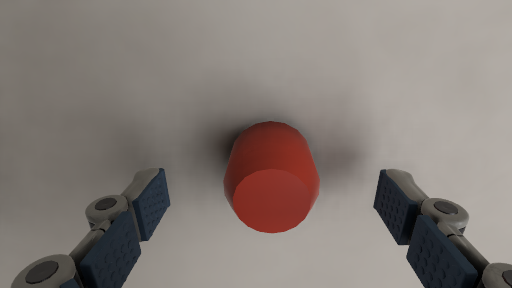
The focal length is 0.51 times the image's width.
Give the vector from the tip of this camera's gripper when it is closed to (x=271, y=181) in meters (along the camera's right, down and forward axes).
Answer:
(-0.001, -0.006, -0.025)

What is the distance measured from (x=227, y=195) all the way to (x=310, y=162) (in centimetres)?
4.1

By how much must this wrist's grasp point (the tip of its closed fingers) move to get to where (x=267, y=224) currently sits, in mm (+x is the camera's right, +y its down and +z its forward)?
(-2, 15, -16)

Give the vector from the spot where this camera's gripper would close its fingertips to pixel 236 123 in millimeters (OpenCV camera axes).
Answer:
(-18, -33, 9)

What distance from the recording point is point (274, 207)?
0.12 metres

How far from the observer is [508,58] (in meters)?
0.13

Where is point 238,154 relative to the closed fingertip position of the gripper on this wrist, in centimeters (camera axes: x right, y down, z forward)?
(-1.5, -1.7, -1.7)

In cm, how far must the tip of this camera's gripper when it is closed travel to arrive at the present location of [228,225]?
5.6

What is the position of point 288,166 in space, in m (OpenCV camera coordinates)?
(0.014, 0.009, 0.112)

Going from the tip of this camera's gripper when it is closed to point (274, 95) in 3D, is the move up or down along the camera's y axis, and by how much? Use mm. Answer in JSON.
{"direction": "up", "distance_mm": 47}

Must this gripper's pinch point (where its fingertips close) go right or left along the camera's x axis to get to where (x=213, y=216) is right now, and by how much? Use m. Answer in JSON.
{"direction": "left", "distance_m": 0.035}

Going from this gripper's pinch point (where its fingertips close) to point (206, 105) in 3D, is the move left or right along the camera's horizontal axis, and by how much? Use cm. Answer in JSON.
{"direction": "left", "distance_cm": 3.4}

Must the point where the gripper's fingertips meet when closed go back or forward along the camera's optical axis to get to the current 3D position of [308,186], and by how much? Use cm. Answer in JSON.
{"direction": "back", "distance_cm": 2.4}

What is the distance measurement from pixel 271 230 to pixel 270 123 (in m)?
0.05

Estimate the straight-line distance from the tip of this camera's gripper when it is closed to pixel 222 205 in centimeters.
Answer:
4.6

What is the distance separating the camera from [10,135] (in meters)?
0.16

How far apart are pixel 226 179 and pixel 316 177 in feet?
0.14

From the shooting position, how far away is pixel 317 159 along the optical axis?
15.4 centimetres

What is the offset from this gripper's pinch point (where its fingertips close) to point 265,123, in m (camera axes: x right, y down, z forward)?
(-0.002, -0.033, 0.006)

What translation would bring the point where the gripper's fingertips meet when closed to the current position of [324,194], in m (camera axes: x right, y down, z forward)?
(0.034, 0.009, 0.026)
